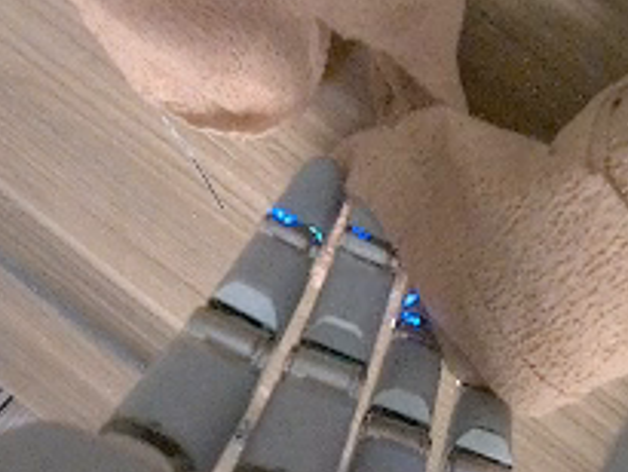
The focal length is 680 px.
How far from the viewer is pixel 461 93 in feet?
0.57

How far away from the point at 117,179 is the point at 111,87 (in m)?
0.05

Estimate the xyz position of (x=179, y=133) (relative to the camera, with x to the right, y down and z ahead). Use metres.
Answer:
(-0.047, -0.033, 0.273)

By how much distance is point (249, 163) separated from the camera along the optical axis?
0.26 m

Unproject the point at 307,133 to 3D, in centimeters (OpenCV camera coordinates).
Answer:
(0.0, -2.8, 22.3)

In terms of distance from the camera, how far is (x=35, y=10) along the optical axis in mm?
286

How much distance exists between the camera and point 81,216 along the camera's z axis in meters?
0.36

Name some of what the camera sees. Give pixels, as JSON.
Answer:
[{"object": "wrap", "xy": [519, 252]}]

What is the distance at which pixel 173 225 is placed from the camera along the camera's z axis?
1.037 ft

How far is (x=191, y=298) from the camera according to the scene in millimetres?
347

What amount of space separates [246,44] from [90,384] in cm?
39.2

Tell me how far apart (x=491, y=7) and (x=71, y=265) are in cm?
30.4

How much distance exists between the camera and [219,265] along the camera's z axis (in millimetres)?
312

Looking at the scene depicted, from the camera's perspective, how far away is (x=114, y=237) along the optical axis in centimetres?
35.7
